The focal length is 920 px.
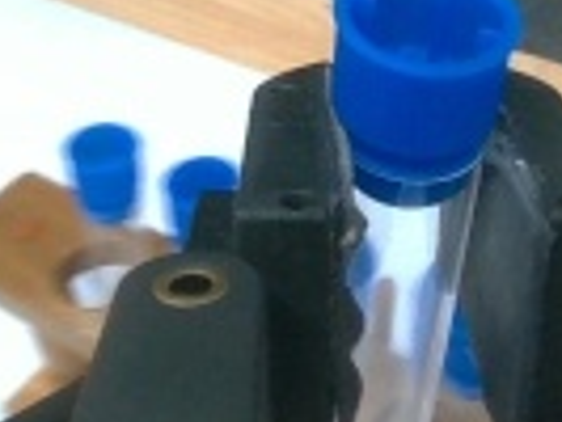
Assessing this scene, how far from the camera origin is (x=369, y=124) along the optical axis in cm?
7.0

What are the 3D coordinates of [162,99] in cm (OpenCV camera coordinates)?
(-5.4, -5.1, 41.7)

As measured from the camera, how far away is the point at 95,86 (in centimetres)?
42.9

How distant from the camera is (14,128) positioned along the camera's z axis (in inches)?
16.22

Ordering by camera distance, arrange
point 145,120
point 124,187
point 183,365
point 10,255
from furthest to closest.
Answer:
point 145,120 > point 10,255 > point 124,187 > point 183,365

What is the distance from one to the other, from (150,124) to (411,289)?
333 millimetres

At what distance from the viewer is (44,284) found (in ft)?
0.743

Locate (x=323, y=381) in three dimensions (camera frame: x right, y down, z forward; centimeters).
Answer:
(0.4, 1.4, 8.0)

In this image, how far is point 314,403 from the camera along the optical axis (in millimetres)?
81

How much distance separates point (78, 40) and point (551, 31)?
3.919ft

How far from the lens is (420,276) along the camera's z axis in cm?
8.2

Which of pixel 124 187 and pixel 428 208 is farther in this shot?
pixel 124 187

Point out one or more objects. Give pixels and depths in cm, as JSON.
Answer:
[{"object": "tube", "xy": [407, 331], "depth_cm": 8.7}, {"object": "blue cap", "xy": [428, 86], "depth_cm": 6.6}]

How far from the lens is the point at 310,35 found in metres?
0.478

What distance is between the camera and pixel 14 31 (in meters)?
0.470

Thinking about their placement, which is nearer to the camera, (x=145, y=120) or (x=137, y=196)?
(x=137, y=196)

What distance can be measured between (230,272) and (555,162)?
31 millimetres
